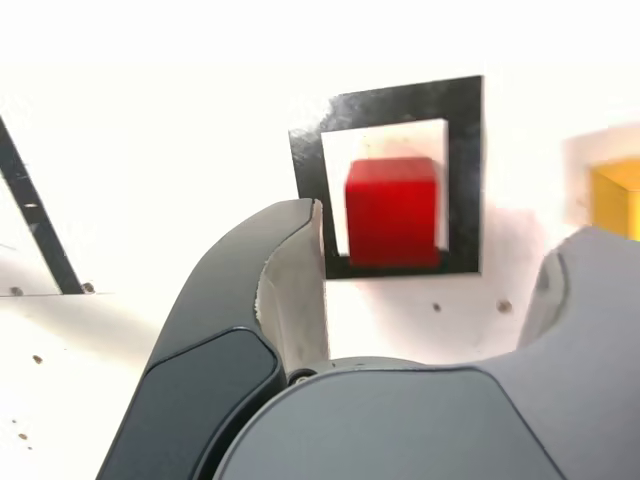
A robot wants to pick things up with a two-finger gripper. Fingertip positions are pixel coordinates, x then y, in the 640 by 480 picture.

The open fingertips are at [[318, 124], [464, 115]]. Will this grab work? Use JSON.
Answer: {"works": false, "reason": "misses"}

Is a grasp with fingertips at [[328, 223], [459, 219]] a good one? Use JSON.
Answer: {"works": true}

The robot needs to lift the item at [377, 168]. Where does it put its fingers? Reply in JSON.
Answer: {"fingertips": [[330, 204], [454, 199]]}

